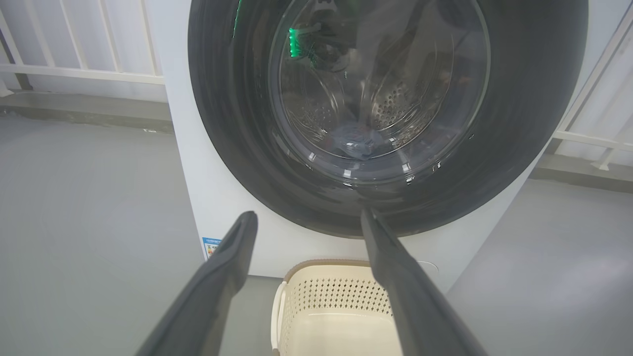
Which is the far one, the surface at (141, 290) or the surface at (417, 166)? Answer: The surface at (141, 290)
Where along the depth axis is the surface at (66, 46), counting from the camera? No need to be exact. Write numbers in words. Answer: One thousand sixty-seven millimetres
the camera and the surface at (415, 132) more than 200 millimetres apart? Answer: Yes
